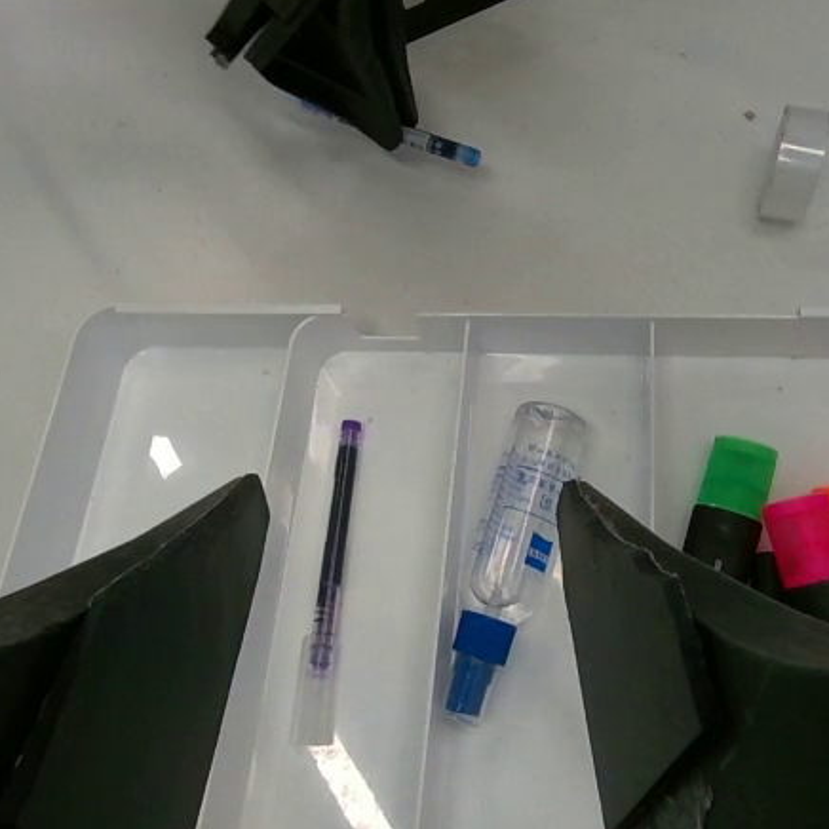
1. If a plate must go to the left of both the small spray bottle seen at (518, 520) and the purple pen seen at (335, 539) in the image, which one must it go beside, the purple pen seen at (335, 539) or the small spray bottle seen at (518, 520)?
The purple pen.
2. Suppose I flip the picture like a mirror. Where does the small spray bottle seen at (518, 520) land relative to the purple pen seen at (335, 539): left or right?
Left.
